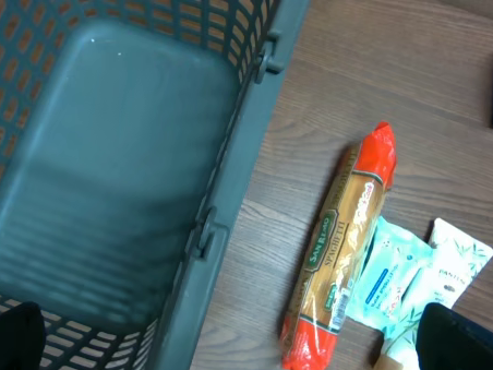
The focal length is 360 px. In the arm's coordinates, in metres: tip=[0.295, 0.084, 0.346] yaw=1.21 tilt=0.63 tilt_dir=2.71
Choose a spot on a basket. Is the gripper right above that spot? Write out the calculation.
Basket: at (74, 112)
Where the gripper would land: (209, 273)
Offset right in the picture ≈ -0.171 m
Offset up in the picture ≈ 0.196 m
Picture right, in the arm's axes = (cos(yaw), sin(yaw)) = (cos(1.21), sin(1.21)) = (0.353, 0.936)
Picture up, in the arm's axes = (-sin(yaw), cos(yaw)) = (-0.936, 0.353)
Move = offset right · picture right + offset up · picture up = -0.171 · (0.353, 0.936) + 0.196 · (-0.936, 0.353) = (-0.244, -0.091) m
Goal = tip + move = (0.295, 0.084) + (-0.244, -0.091) = (0.051, -0.007) m
Distance to move = √((-0.244)² + (-0.091)²) = 0.260 m
Lined up (within 0.02 m)? 0.260 ≥ 0.02, so no
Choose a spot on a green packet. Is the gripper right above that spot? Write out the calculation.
Green packet: at (399, 254)
Where the gripper would land: (209, 273)
Offset right in the picture ≈ 0.226 m
Offset up in the picture ≈ 0.023 m
Picture right, in the arm's axes = (cos(yaw), sin(yaw)) = (cos(1.21), sin(1.21)) = (0.353, 0.936)
Picture up, in the arm's axes = (-sin(yaw), cos(yaw)) = (-0.936, 0.353)
Move = offset right · picture right + offset up · picture up = 0.226 · (0.353, 0.936) + 0.023 · (-0.936, 0.353) = (0.058, 0.220) m
Goal = tip + move = (0.295, 0.084) + (0.058, 0.220) = (0.353, 0.304) m
Distance to move = √(0.058² + 0.220²) = 0.228 m
Lined up (within 0.02 m)? 0.228 ≥ 0.02, so no
